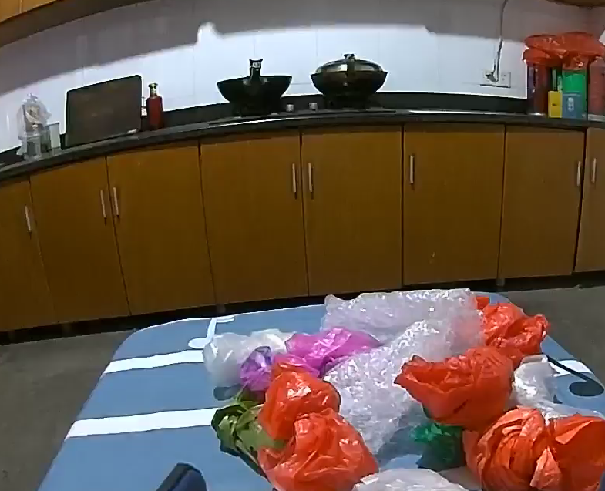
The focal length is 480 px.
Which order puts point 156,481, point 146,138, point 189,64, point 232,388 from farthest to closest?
point 189,64
point 146,138
point 232,388
point 156,481

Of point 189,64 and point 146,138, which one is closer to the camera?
point 146,138

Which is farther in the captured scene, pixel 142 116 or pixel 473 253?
pixel 142 116

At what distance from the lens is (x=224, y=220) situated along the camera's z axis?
1.789m

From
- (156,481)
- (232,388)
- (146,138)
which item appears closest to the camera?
(156,481)

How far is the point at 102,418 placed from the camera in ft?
1.464

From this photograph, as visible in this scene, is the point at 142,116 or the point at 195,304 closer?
the point at 195,304

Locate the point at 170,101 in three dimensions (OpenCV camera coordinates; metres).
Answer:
(-0.658, -0.709, 2.179)

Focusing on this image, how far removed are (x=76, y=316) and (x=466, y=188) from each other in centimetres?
169.2

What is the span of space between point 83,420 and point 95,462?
8.3 cm

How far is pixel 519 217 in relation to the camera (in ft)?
5.915

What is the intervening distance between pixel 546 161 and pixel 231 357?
171.1 cm

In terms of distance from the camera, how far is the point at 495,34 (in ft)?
6.937

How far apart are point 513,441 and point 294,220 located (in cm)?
155.4

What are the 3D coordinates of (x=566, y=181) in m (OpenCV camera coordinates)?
(1.075, -0.309, 1.756)

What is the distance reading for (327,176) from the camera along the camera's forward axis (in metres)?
1.758

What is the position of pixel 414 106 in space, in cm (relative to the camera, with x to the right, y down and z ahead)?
(51.1, -69.0, 220.6)

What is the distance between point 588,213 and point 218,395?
1.889 meters

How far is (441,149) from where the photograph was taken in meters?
1.733

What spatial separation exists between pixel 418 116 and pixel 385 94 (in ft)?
1.817

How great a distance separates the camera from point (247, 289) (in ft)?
6.129

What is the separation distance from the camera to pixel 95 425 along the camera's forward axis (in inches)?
17.07

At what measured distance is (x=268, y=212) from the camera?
178.8 centimetres
